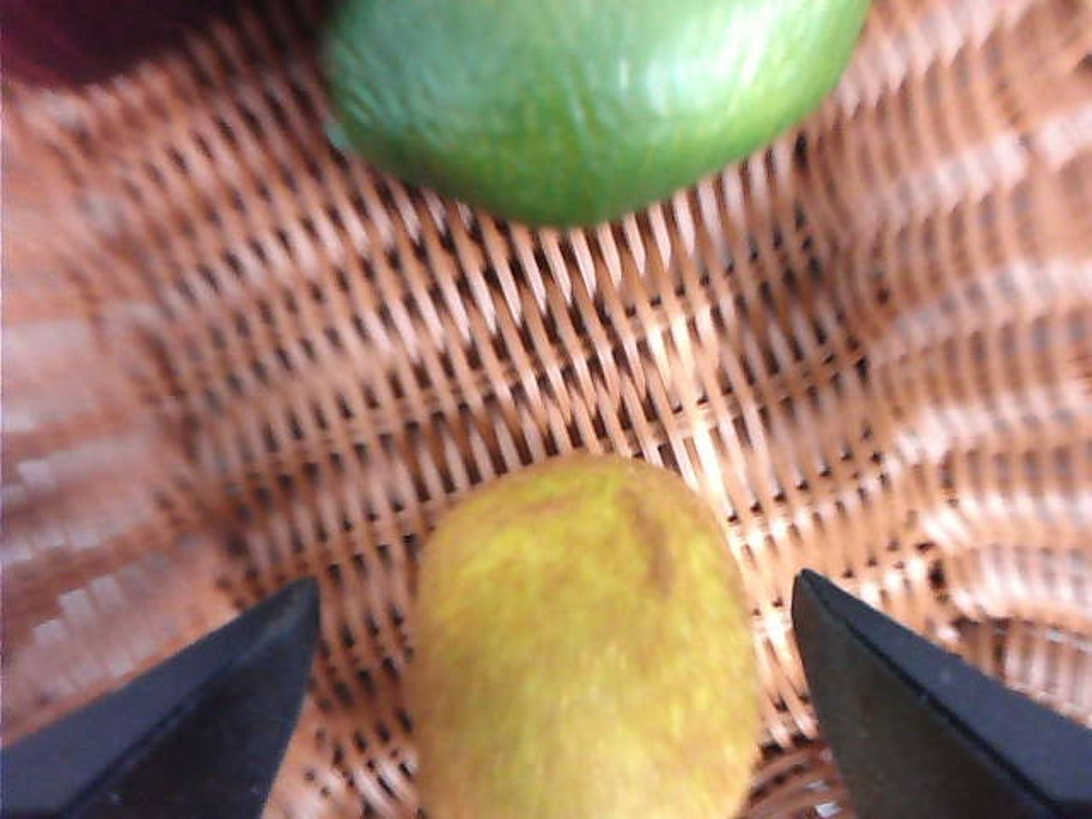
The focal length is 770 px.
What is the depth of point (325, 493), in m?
0.153
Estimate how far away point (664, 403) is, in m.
0.153
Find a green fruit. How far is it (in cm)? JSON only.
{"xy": [589, 94], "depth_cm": 10.2}
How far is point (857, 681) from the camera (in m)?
0.099
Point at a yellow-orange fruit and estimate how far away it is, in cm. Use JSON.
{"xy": [580, 640], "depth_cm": 10.7}
